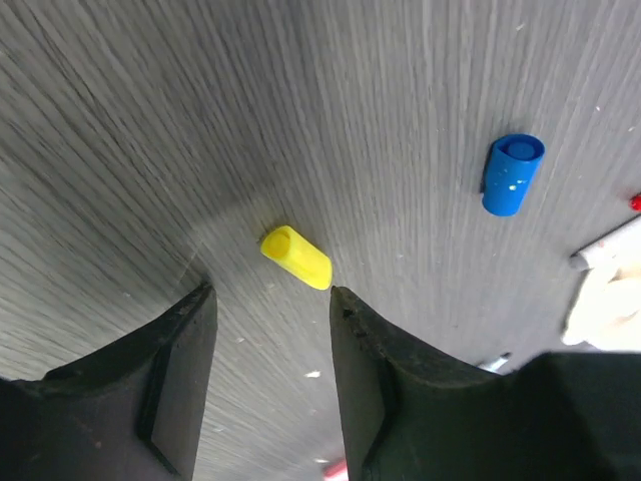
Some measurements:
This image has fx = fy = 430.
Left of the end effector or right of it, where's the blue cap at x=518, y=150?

right

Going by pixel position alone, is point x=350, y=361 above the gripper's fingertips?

no

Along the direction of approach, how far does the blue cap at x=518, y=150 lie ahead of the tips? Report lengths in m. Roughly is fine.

0.04

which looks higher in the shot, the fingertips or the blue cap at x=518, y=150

the blue cap at x=518, y=150

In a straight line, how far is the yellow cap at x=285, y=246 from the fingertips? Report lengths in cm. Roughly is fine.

2

